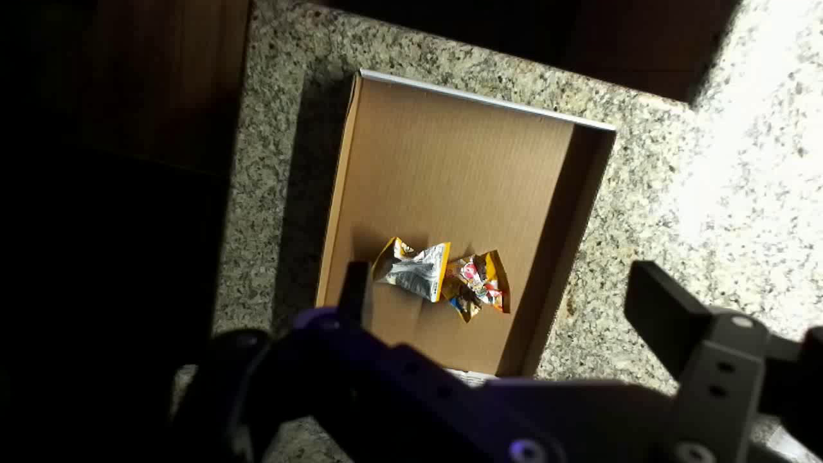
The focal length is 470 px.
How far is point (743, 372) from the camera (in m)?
0.091
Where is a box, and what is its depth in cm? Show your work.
Position in the image: (470, 169)
Edge pixels: (331, 201), (573, 256)
Span in pixels = sqrt((573 - 331)**2 + (256 - 201)**2) = 248 px
Actual span ~ 34.1 cm
Depth = focal length * actual span / span in pixels = 470 * 34.1 / 248 = 64.6 cm
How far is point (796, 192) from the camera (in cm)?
63.1
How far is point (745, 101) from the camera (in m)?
0.597
